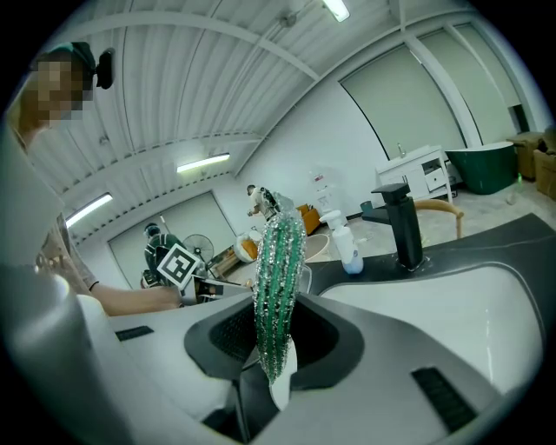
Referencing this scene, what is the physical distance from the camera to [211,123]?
1862 millimetres

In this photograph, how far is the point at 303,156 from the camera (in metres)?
2.745

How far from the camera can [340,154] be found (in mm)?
2226

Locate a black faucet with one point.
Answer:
(401, 222)

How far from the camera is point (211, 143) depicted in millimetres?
2188

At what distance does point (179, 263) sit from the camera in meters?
0.213

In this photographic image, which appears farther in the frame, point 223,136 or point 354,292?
point 223,136

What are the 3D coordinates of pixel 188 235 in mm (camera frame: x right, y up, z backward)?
(-2725, -233, -3501)

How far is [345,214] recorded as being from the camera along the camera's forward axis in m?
2.682

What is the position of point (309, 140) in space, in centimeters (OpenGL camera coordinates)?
(67.3, 186.6, -246.4)

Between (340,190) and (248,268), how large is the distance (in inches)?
113.50

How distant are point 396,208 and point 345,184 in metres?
2.662

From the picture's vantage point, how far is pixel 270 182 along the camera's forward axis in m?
3.741

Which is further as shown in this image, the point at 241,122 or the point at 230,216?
the point at 230,216

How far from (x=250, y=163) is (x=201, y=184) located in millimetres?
1747

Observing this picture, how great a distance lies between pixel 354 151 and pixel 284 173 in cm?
178.6

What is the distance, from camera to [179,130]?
5.099 ft

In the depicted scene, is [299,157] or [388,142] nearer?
[388,142]
